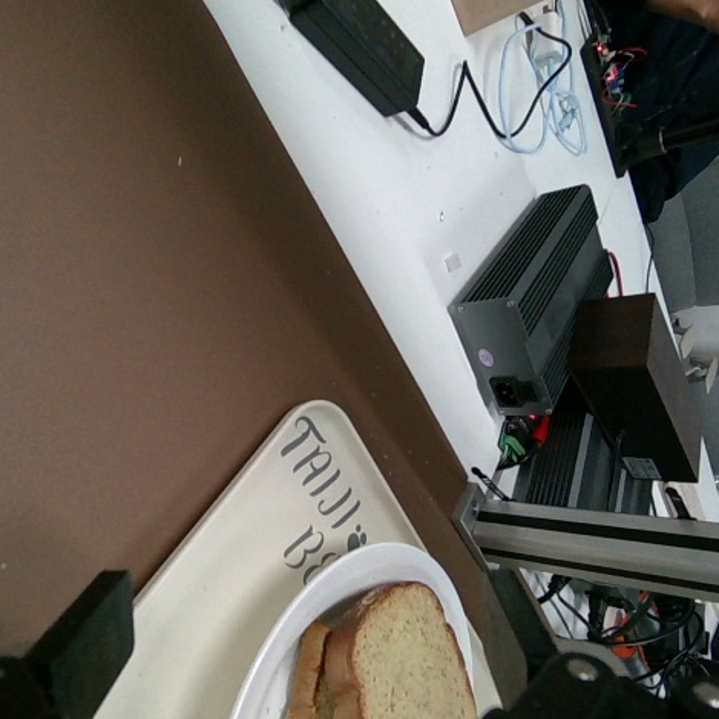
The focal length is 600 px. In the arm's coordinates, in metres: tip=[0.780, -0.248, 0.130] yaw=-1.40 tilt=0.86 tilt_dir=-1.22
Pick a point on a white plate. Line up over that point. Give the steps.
White plate: at (370, 566)
Spot straight below the gripper: (81, 516)
Gap right in the picture: about 0.156 m
Gap up in the picture: about -0.051 m
Picture right, in the arm's axes = (cos(yaw), sin(yaw)) = (cos(-1.40), sin(-1.40)) = (0.170, -0.985)
Picture up, in the arm's axes = (-sin(yaw), cos(yaw)) = (0.985, 0.170)
Move = gap right * picture right + gap up * picture up = 0.156 * (0.170, -0.985) + (-0.051) * (0.985, 0.170) = (-0.024, -0.162) m
Goal = tip + move = (0.780, -0.248) + (-0.024, -0.162) = (0.756, -0.410) m
Distance to move = sqrt((-0.024)^2 + (-0.162)^2) = 0.164 m
Lined up before the move (within 0.02 m)? 0.164 >= 0.02, so no
